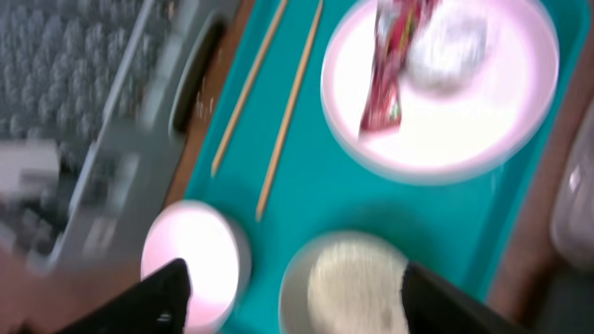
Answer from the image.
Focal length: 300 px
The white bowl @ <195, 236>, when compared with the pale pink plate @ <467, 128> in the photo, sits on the left.
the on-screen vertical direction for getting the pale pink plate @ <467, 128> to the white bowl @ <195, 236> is down
